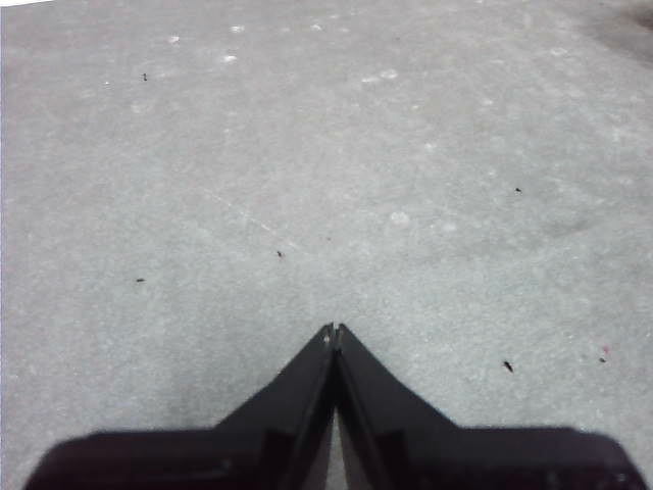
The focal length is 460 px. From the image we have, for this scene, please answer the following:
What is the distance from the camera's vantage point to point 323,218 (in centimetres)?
26.3

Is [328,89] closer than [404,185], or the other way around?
[404,185]

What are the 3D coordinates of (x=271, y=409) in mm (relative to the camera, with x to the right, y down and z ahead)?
(-11, 30, 85)

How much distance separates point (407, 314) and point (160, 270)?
12.8 centimetres

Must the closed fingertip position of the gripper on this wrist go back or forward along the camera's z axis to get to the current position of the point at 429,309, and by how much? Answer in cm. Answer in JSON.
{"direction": "forward", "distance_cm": 8.3}

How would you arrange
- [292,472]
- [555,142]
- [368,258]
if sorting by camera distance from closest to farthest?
[292,472] → [368,258] → [555,142]

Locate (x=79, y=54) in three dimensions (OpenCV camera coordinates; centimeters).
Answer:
(-24.7, -18.6, 45.1)

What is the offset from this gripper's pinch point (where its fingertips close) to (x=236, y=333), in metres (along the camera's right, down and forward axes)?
(-0.044, 0.013, 0.078)

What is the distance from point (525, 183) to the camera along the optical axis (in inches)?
10.98

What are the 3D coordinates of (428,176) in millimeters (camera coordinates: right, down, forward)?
(58, -44, 288)

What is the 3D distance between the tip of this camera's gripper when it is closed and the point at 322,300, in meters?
0.09

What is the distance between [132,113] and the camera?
361 mm

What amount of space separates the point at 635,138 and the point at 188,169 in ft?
0.97

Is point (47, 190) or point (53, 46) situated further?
point (53, 46)

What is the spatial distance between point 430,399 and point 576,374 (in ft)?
0.20

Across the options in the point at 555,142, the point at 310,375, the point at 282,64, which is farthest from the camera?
the point at 282,64

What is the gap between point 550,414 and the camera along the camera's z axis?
7.03 inches

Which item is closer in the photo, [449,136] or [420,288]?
[420,288]

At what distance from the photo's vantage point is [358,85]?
1.246ft

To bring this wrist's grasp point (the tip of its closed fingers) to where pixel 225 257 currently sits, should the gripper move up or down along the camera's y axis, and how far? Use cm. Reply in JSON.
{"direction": "up", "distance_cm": 2.1}

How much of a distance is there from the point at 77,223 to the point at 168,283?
8.3cm

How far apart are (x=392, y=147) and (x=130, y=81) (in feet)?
0.81

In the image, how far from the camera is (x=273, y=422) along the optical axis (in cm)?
8.1

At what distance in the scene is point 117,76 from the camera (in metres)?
0.41

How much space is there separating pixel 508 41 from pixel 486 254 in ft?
0.92

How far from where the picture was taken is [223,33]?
47.4 cm

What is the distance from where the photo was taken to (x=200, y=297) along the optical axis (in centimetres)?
22.7
